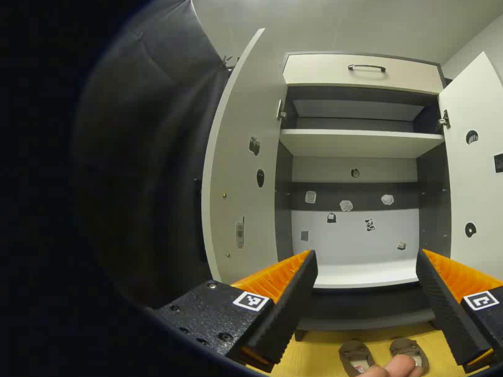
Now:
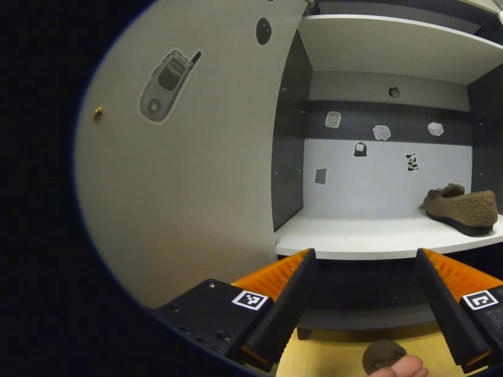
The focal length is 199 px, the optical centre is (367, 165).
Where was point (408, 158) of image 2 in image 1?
[367, 222]
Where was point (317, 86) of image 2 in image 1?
[297, 169]
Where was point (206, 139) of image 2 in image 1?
[254, 245]
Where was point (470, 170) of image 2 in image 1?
[418, 227]
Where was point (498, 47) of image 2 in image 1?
[430, 137]
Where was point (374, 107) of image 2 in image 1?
[340, 186]
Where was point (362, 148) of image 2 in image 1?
[332, 217]
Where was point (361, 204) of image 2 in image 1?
[334, 255]
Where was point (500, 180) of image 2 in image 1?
[435, 237]
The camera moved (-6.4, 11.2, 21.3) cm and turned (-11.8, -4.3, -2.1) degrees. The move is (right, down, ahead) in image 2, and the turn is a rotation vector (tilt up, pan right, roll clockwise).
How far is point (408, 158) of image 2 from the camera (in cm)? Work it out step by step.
In image 1: (367, 222)
Lens distortion: too large to triangulate
Depth by eye ≈ 53.9 cm
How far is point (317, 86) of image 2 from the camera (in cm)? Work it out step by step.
In image 1: (297, 169)
Lens distortion: too large to triangulate
Depth by eye ≈ 51.1 cm
